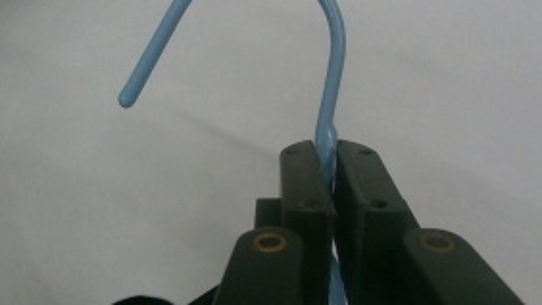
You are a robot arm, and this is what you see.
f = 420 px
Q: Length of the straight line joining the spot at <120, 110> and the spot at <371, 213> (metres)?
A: 0.158 m
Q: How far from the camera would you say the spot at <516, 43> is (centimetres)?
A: 19.1 cm
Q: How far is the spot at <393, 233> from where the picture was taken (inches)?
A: 2.9 in
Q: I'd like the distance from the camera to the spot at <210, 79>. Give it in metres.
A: 0.202 m
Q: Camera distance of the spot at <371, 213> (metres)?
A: 0.073 m
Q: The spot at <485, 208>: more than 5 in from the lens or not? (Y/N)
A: Y
